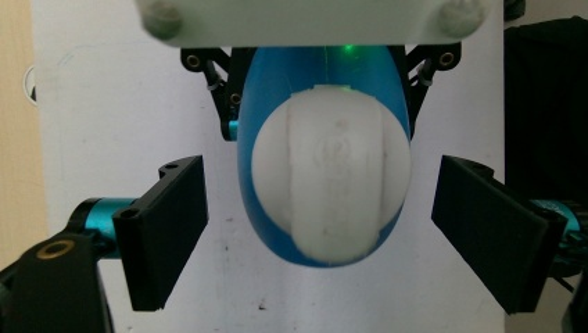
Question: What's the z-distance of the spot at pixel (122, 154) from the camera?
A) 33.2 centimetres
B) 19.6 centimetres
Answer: A

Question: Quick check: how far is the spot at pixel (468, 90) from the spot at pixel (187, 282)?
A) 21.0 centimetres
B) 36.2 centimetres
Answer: B

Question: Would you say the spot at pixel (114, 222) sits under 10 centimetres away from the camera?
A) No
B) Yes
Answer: B

